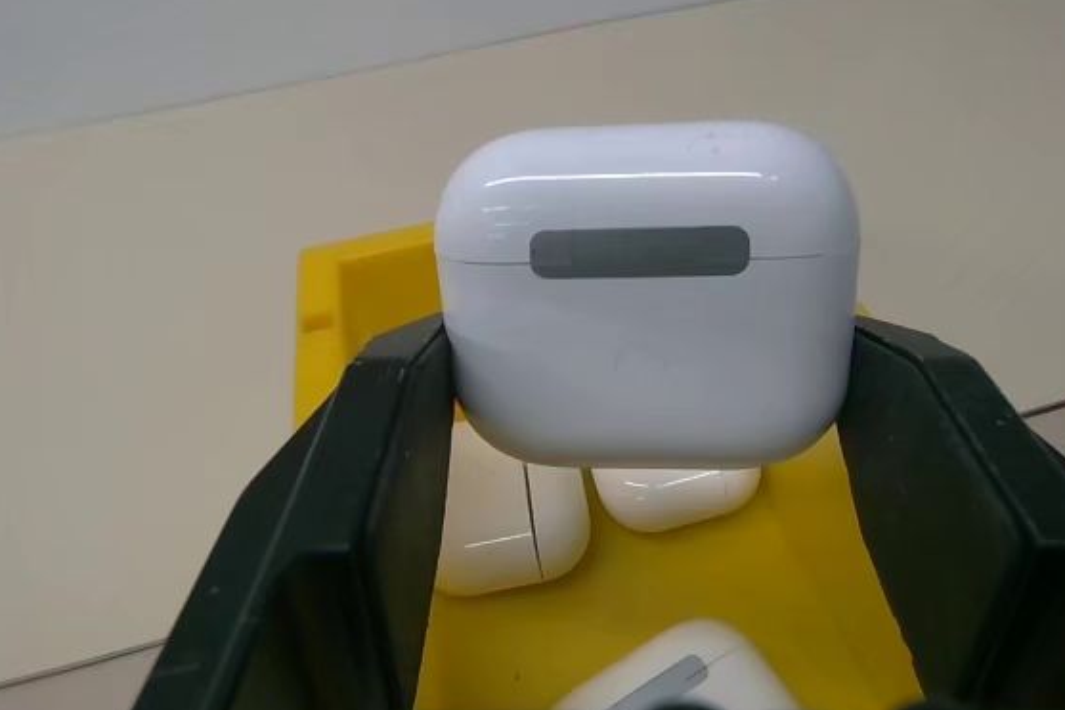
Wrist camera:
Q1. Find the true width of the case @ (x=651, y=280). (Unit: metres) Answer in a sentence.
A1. The case @ (x=651, y=280) measures 0.047 metres across.

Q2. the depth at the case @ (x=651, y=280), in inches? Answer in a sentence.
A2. Along the camera's viewing axis, the case @ (x=651, y=280) is 3.3 inches out.

